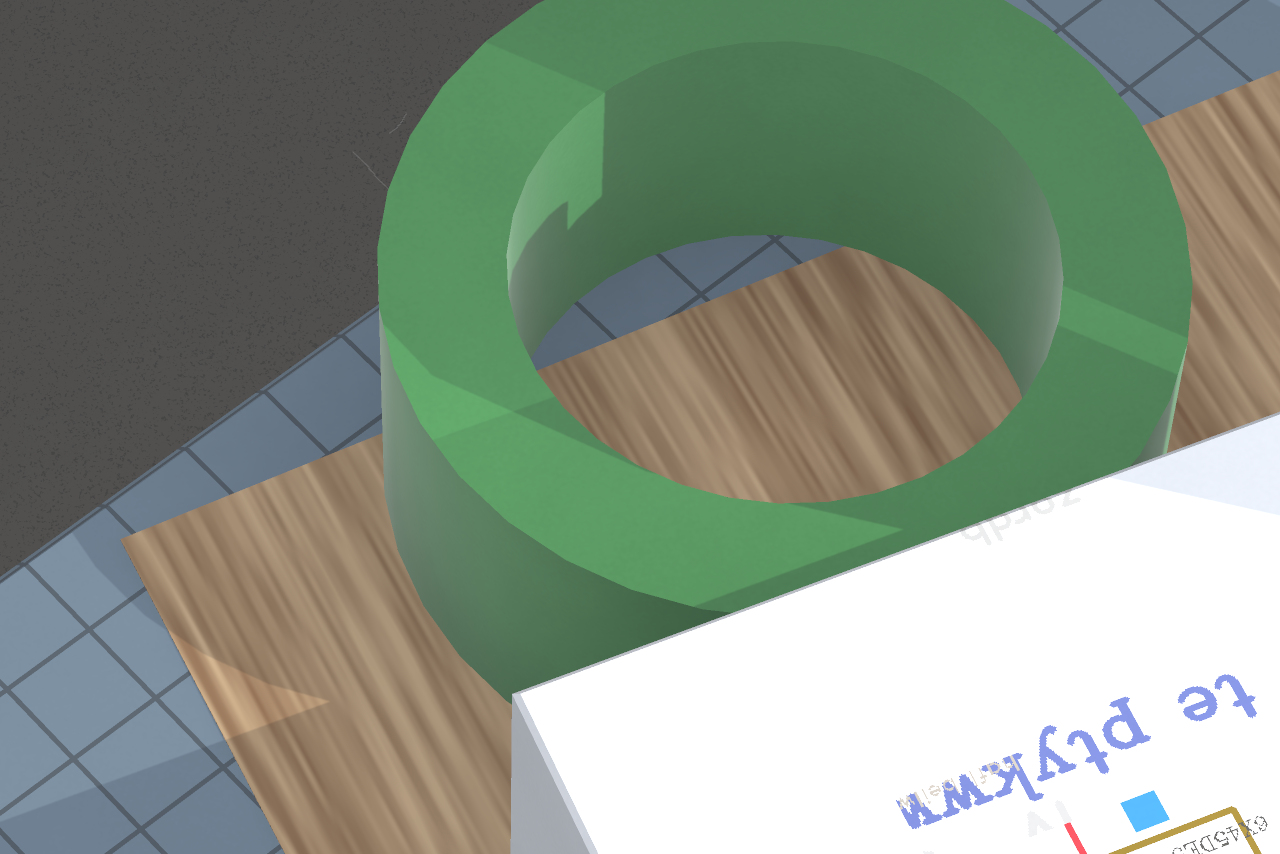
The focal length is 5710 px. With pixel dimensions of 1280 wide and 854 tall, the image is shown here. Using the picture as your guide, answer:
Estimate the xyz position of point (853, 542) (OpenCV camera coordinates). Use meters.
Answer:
(0.028, 0.015, 0.755)

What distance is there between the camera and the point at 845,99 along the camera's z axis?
2.651ft

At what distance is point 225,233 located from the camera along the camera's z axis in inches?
75.56

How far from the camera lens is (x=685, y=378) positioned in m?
0.825

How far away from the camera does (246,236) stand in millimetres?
1919

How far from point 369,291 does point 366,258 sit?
13mm

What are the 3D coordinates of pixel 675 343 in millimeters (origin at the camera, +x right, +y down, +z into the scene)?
(5, -12, 829)

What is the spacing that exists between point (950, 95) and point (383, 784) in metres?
0.124

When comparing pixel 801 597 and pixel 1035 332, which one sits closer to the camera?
pixel 801 597

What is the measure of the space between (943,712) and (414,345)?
100 millimetres

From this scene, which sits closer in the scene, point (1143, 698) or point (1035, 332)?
point (1143, 698)

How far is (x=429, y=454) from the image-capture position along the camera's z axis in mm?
766

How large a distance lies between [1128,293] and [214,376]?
1.131m

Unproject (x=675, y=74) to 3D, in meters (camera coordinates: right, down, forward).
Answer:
(0.005, -0.049, 0.800)

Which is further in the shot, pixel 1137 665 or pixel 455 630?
pixel 455 630

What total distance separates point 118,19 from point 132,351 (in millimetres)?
137

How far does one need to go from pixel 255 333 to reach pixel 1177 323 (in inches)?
44.93

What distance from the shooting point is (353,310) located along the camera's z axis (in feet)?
6.246

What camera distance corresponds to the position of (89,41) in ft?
6.433

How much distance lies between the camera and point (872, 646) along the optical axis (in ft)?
2.355

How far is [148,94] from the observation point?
1.949 meters
